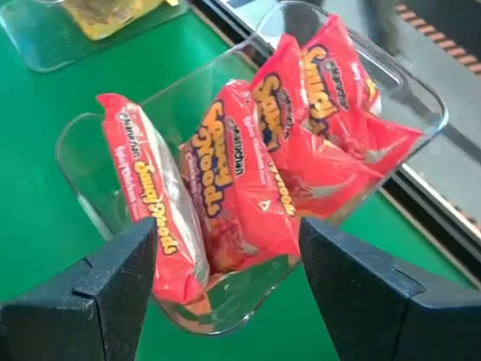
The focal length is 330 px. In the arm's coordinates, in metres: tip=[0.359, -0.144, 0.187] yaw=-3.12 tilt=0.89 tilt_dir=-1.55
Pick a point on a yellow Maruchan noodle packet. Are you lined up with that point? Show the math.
Yellow Maruchan noodle packet: at (101, 16)
Going straight down, the gripper lands at: (218, 315)
Offset right in the picture ≈ -0.144 m
Offset up in the picture ≈ 0.348 m
Picture right, in the arm's axes = (cos(yaw), sin(yaw)) = (cos(-3.12), sin(-3.12)) = (-1.000, -0.022)
Picture up, in the arm's axes = (-sin(yaw), cos(yaw)) = (0.022, -1.000)
Move = offset right × picture right + offset up × picture up = -0.144 × (-1.000, -0.022) + 0.348 × (0.022, -1.000) = (0.152, -0.345) m
New position = tip + move = (0.359, -0.144) + (0.152, -0.345) = (0.511, -0.489) m
Distance to move = √(0.152² + (-0.345)²) = 0.377 m
Lined up (within 0.02 m)? 0.377 ≥ 0.02, so no
